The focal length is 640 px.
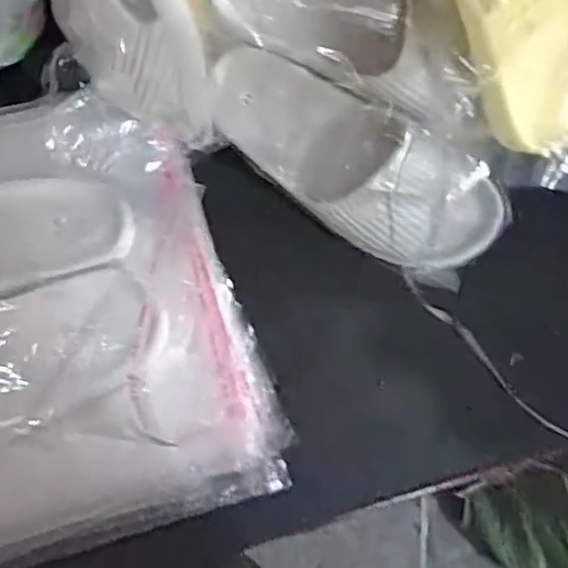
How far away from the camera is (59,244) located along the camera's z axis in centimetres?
48.2

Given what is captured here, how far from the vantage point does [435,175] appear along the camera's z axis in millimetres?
497

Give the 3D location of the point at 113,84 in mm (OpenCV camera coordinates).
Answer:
(-148, -174, 523)

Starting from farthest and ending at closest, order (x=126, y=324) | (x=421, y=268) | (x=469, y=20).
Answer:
(x=421, y=268) → (x=126, y=324) → (x=469, y=20)

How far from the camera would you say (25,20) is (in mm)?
542

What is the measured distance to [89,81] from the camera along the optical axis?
1.695ft

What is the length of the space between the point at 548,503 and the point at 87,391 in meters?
0.93

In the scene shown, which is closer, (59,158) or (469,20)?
(469,20)

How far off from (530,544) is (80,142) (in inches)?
40.51

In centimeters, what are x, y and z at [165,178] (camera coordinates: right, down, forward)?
(-10.4, -9.2, 54.4)

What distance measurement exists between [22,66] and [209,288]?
27.4 centimetres

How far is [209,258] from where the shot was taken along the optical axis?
0.52m

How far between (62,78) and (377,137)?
0.27 meters

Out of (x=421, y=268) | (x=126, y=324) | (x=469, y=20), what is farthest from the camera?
(x=421, y=268)

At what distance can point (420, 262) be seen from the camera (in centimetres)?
55.1

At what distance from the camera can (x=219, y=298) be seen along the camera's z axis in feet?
1.66

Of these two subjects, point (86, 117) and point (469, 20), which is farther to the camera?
point (86, 117)

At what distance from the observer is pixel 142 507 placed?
0.46 m

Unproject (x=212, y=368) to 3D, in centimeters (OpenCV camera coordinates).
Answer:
(-5.6, 5.8, 48.8)

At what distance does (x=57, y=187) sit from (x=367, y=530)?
1019 millimetres

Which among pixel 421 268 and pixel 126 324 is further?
pixel 421 268

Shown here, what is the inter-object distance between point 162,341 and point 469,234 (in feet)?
0.86

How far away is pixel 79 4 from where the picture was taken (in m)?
0.50
